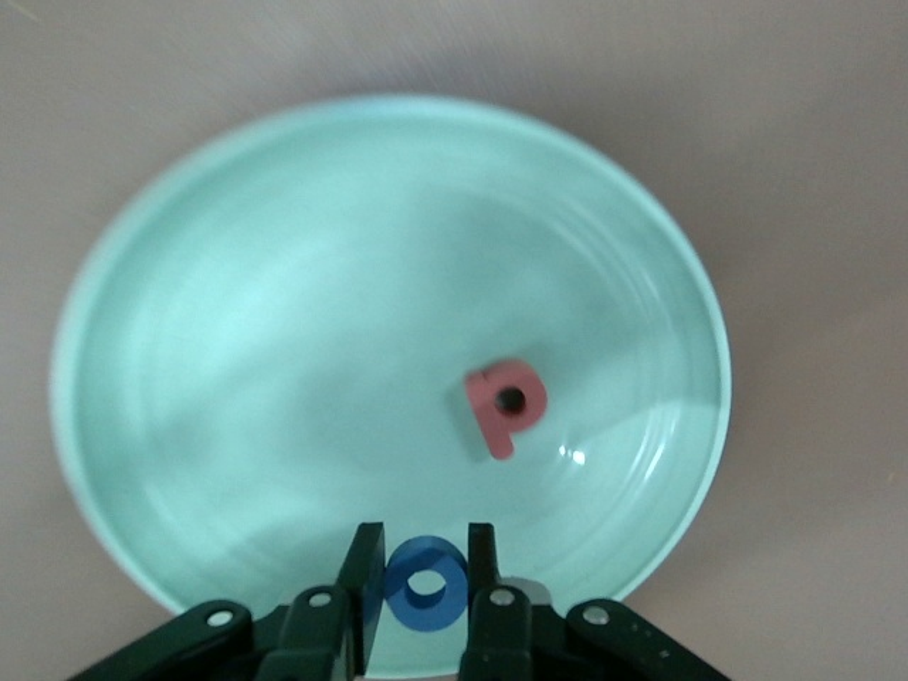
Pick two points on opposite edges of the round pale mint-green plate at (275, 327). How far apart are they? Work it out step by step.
Physical size ≈ 18.7 cm
Edges: (55, 359), (727, 350)
Size in the image = √((727 − 55)² + (359 − 350)²) = 672 px
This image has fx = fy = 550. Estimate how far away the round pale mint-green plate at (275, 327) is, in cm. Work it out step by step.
Depth = focal length × physical size / size in the image = 550 × 18.7 / 672 = 15.3 cm
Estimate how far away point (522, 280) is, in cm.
16.6
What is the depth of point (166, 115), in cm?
14.5
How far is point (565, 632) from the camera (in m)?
0.110
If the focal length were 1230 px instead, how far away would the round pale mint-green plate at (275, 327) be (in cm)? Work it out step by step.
Depth = focal length × physical size / size in the image = 1230 × 18.7 / 672 = 34.2 cm
